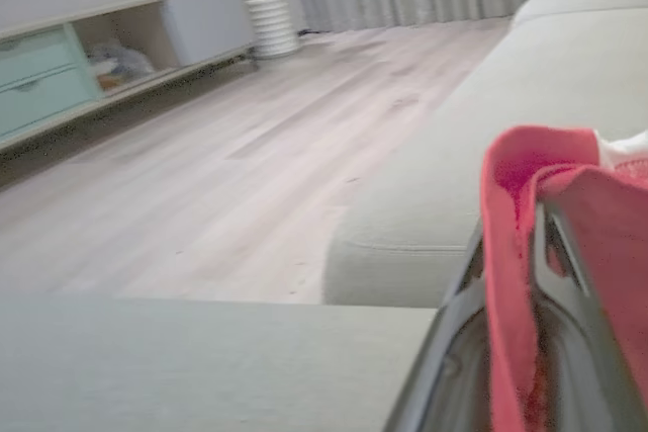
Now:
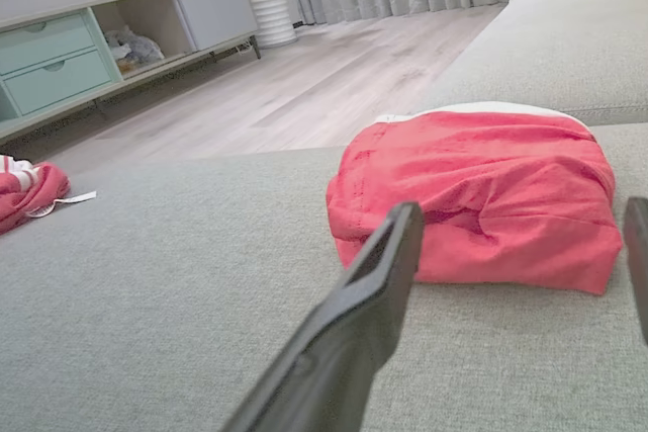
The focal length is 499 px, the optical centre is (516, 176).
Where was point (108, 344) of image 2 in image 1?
out of view
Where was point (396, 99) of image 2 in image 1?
[383, 132]
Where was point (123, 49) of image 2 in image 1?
[109, 63]
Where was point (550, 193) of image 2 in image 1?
out of view
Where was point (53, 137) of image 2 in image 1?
[30, 156]
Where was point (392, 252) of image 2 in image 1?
out of view
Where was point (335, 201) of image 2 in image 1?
out of view
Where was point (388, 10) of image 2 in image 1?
[396, 20]
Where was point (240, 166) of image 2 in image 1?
[38, 366]
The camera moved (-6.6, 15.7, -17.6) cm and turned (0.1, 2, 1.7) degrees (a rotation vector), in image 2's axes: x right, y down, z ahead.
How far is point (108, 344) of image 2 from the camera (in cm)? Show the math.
In image 1: out of view, so can't triangulate
Estimated depth ≈ 27.7 cm
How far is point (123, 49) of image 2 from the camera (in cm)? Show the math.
In image 1: (109, 63)
Lens distortion: too large to triangulate
Estimated depth ≈ 228.3 cm
